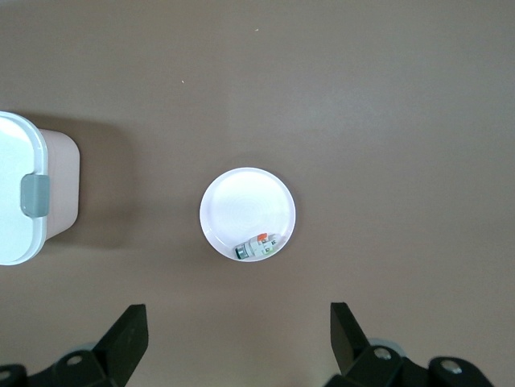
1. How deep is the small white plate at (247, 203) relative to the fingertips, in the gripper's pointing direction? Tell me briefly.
Still 44.2 cm.
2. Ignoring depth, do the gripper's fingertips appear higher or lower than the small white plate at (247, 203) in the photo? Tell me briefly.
In the photo, the gripper's fingertips appear lower than the small white plate at (247, 203).
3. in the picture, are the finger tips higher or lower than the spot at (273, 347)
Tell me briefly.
In the picture, the finger tips appear higher than the spot at (273, 347).
